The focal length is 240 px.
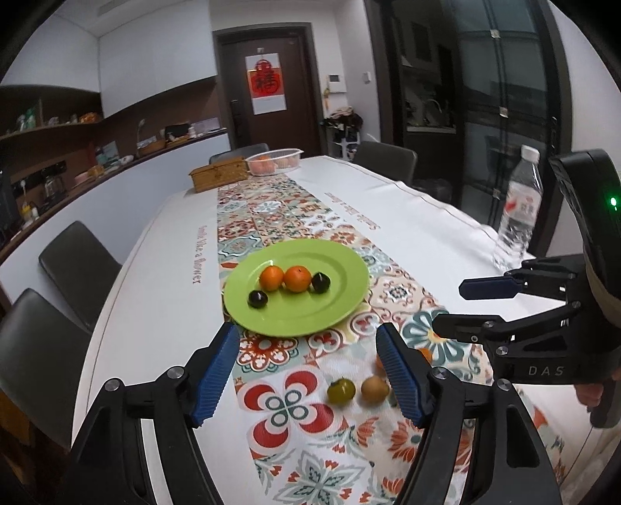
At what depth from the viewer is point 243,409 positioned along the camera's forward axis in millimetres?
214

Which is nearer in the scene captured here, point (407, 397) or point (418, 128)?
point (407, 397)

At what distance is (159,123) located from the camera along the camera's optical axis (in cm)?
154.6

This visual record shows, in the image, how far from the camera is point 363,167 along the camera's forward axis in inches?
36.27

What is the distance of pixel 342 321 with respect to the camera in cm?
30.1

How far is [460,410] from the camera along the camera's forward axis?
5.3cm

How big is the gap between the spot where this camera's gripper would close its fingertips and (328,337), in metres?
0.163

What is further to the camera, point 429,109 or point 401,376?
point 429,109

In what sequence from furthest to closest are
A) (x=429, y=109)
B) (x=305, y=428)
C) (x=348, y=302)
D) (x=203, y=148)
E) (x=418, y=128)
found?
(x=429, y=109) > (x=418, y=128) > (x=203, y=148) > (x=348, y=302) > (x=305, y=428)

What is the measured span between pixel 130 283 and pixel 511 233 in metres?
0.763

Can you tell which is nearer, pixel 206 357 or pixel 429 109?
pixel 206 357

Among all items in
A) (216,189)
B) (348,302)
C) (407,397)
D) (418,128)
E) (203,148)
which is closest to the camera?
(407,397)

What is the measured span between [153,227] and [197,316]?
573 millimetres

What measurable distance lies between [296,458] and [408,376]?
6.76 inches

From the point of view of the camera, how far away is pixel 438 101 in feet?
7.104

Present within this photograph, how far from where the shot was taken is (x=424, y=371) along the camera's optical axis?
76 mm

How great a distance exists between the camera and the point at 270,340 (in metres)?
0.290

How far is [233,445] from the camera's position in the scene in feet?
0.586

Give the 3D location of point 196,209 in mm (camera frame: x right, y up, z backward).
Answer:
(-392, 191, -760)

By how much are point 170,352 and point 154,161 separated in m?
1.871

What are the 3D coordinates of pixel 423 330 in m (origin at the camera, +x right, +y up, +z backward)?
(0.146, -0.084, -0.268)

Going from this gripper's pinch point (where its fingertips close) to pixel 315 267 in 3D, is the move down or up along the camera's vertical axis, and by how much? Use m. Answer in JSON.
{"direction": "up", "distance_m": 0.029}

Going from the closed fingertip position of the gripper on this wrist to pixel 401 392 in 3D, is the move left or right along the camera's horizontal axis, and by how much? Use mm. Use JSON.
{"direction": "right", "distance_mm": 37}

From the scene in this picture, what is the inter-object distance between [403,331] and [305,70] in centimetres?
262.6

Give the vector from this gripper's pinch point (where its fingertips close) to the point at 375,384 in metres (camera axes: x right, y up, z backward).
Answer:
(0.064, -0.080, -0.070)

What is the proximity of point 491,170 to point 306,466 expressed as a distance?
162.5cm

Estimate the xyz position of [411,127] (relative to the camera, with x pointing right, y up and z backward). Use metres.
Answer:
(0.978, 1.279, -1.833)
